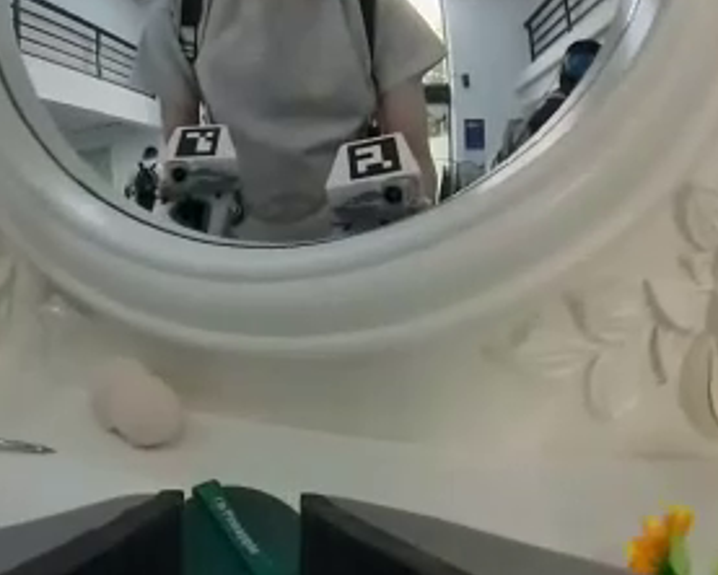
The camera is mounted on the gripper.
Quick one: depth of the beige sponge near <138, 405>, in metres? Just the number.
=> 0.173
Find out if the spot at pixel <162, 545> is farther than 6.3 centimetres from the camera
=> Yep.
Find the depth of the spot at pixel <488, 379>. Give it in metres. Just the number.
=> 0.181
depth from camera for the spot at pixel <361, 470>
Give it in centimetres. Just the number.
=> 17.7
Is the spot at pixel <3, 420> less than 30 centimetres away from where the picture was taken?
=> Yep.
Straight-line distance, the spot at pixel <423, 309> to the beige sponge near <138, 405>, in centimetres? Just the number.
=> 14.6
